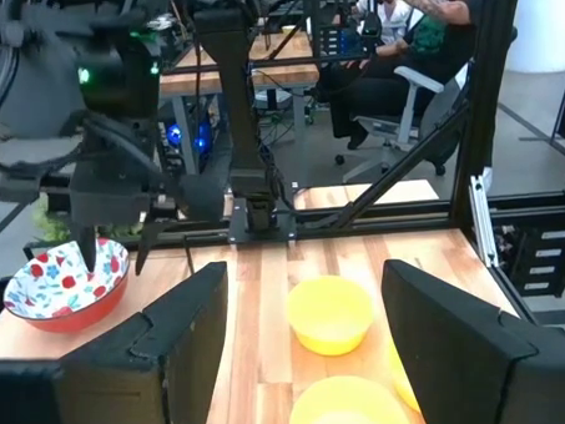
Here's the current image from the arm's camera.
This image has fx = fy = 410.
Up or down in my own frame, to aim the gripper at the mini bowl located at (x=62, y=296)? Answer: In the gripper frame, pointing straight at the mini bowl located at (x=62, y=296) requires the gripper to move down.
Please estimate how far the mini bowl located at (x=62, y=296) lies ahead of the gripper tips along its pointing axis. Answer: The forward distance from the fingertips along the gripper's pointing direction to the mini bowl located at (x=62, y=296) is 10.6 in.
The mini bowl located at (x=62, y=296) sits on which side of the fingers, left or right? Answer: Measured against the claw, the mini bowl located at (x=62, y=296) lies left.
